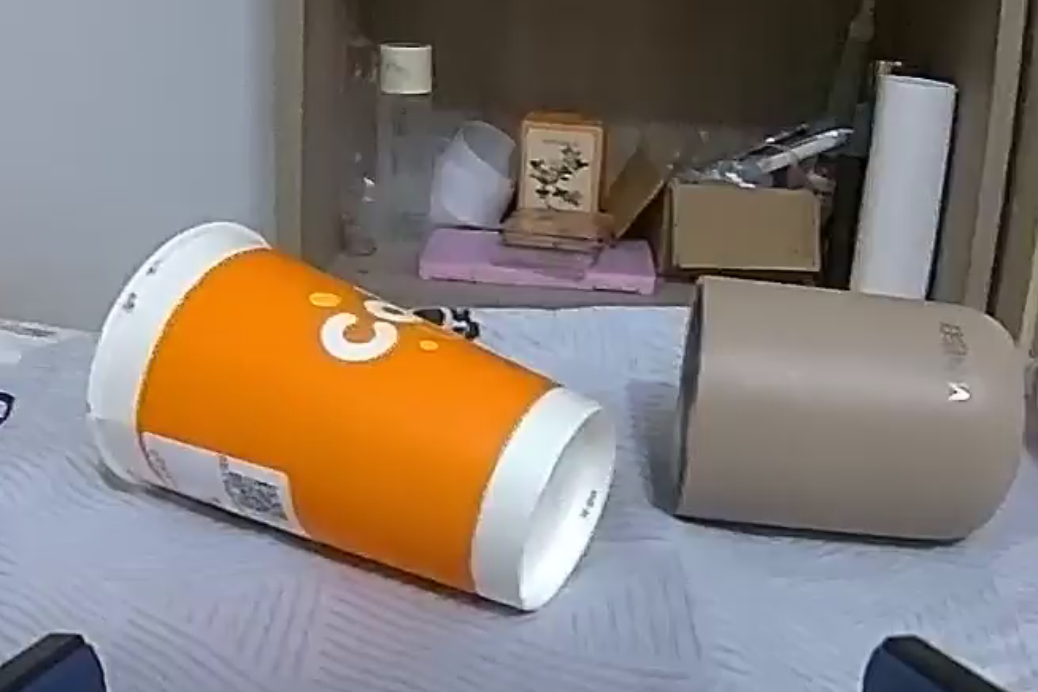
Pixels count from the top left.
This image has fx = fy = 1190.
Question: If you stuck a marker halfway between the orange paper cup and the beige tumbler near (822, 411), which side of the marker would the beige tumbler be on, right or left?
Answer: right

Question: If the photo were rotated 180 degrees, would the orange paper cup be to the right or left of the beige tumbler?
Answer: right

